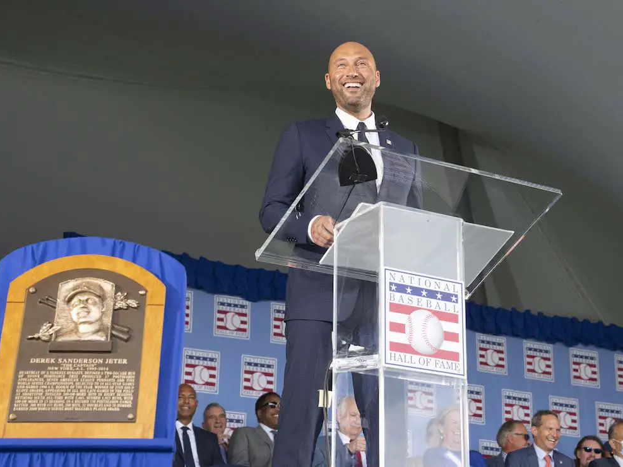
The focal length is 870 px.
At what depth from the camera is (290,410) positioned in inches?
71.0

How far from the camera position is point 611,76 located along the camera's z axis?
5712 mm

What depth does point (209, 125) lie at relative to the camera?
22.2 feet

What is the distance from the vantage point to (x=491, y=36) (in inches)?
225

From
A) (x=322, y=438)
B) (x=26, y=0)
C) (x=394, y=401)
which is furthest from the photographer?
(x=26, y=0)

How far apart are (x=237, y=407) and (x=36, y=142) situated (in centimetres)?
237

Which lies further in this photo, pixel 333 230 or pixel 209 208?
pixel 209 208

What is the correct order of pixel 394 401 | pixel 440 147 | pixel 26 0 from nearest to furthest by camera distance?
pixel 394 401 → pixel 26 0 → pixel 440 147

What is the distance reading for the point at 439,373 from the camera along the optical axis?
155 centimetres

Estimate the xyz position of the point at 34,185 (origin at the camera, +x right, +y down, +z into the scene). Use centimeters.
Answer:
(-195, -34, 608)

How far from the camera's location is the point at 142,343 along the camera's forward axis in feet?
5.87

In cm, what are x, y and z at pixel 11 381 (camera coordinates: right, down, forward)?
(-61, 30, 175)

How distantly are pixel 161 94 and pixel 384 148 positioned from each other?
17.5 ft

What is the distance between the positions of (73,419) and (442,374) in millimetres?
734

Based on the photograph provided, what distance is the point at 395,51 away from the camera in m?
6.19

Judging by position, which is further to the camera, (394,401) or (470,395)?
(470,395)

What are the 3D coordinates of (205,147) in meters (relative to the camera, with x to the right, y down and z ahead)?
(-0.82, -0.66, 6.66)

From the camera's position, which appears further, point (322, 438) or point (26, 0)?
point (26, 0)

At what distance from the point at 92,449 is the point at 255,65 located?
5.37 m

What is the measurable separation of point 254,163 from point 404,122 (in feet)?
4.69

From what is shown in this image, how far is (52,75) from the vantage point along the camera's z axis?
21.0ft

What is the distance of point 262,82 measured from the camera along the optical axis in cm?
699

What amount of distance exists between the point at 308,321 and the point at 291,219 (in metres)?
0.26
